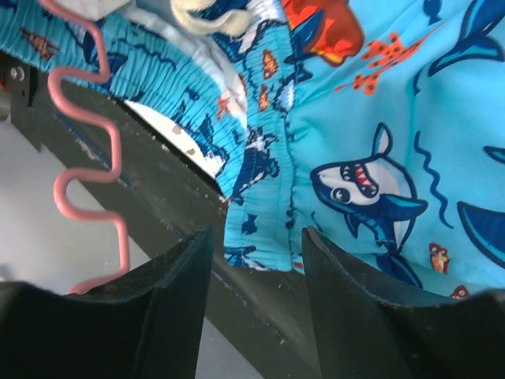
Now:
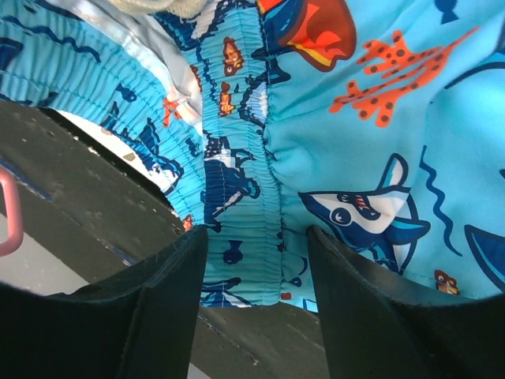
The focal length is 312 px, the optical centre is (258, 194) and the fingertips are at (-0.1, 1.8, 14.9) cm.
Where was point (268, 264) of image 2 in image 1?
[278, 238]
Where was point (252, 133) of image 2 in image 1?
[278, 119]
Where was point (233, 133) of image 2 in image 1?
[266, 122]
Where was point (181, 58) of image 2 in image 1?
[232, 69]
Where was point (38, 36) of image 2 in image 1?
[137, 51]
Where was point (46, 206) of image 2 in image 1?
[127, 193]
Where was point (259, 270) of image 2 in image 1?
[270, 242]
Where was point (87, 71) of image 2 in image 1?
[166, 76]
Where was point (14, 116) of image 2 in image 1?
[113, 121]
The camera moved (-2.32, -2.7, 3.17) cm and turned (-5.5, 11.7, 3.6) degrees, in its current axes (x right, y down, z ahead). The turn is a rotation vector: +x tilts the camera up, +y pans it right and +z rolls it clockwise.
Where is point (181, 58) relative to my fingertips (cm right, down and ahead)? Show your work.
Match in image 1: (232, 69)
Lens distortion: small
Corrected for the turn = (232, 69) rotated by (5.5, -11.7, -3.6) degrees = (153, 30)
Disparity in x = 153 - 181 = -28 px
Pixels from centre = 153 - 258 = -105 px
Depth = (focal length * move right - pixels from centre * move ahead) / disparity = (312 * (-2.32) - (-105) * 3.17) / (-28) = (-723.84 - (-332.85)) / (-28) = -390.99 / (-28) = 14.0 cm
Right of the camera = (x - centre x) * depth / focal length = (181 - 258) * 14.0 / 312 = -3.5 cm
Down from the camera = (y - centre y) * depth / focal length = (58 - 194) * 14.0 / 312 = -6.1 cm
Offset = (right, down, depth) - fingertips = (-3.5, -6.1, 14.0) - (-0.1, 1.8, 14.9) = (-3.4, -7.9, -0.9) cm
Between the fingers? no
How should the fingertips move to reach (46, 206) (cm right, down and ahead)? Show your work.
Match in image 1: (127, 193)
Lens distortion: small
Corrected for the turn = (127, 193) rotated by (5.5, -11.7, -3.6) degrees = (42, 172)
Disparity in y = 172 - 206 = -34 px
Pixels from centre = 172 - 194 = -22 px
Depth = (focal length * move down - pixels from centre * move ahead) / disparity = (312 * (-2.7) - (-22) * 3.17) / (-34) = (-842.4 - (-69.74)) / (-34) = -772.66 / (-34) = 22.7 cm
Right of the camera ≈ -15.7 cm
Down from the camera ≈ 0.9 cm
Offset = (right, down, depth) - fingertips = (-15.7, 0.9, 22.7) - (-0.1, 1.8, 14.9) = (-15.6, -0.9, 7.8) cm
Between the fingers? no
